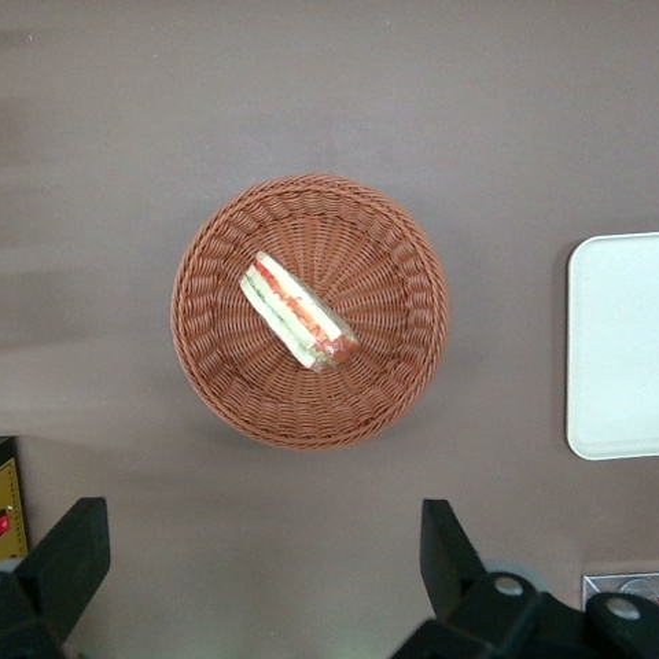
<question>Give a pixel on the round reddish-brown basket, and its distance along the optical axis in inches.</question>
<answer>[396, 360], 23.8 inches</answer>
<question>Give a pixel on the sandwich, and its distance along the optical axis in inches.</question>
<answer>[298, 313], 20.2 inches</answer>
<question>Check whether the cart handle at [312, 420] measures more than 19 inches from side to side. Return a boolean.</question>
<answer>I can't find the cart handle in this picture.</answer>
